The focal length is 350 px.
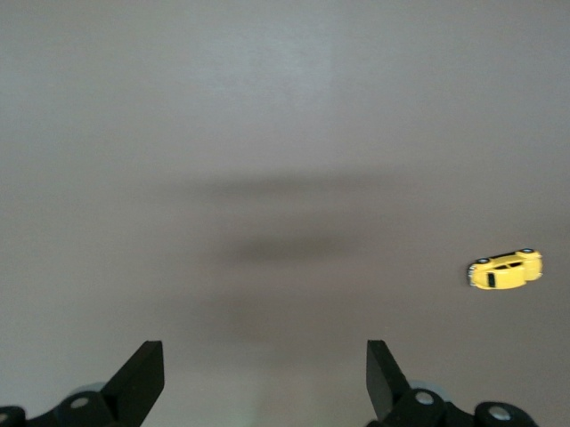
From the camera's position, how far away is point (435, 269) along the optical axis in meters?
0.543

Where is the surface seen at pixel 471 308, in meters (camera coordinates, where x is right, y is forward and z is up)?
(0.302, 0.563, -0.149)

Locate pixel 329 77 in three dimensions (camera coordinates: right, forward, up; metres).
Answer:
(0.057, 0.461, 0.187)

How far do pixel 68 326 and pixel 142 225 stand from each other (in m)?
0.229

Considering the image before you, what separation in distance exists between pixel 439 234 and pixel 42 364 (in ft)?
2.277

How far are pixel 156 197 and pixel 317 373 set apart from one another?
1.302 feet

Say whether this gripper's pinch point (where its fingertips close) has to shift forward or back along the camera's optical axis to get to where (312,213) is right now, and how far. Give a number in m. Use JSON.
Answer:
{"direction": "forward", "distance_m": 0.350}

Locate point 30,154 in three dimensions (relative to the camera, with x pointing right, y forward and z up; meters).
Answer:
(-0.366, 0.487, 0.090)

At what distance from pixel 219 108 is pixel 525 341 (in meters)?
0.625

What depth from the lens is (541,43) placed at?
0.452m

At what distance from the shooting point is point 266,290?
0.550m

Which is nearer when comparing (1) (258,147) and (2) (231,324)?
(1) (258,147)

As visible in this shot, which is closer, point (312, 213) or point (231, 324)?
point (312, 213)

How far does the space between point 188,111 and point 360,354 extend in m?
0.473

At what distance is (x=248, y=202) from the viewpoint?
1.671 ft

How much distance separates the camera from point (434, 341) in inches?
22.82

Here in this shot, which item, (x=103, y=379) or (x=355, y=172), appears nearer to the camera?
(x=355, y=172)

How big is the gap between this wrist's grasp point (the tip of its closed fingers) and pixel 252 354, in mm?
456

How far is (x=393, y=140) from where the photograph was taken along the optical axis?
486mm

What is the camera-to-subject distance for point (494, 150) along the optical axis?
1.611ft

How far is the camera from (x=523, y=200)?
51.2cm

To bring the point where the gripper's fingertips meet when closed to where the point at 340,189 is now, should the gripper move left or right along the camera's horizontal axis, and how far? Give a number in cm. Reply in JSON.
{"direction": "right", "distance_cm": 8.8}

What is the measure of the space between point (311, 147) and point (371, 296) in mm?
258

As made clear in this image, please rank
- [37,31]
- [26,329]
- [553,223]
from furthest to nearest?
[26,329], [553,223], [37,31]

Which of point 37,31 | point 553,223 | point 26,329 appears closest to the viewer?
point 37,31

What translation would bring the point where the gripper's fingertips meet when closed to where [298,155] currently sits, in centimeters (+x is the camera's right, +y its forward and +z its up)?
(2.6, 32.6, 15.0)

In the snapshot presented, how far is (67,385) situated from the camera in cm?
60.0
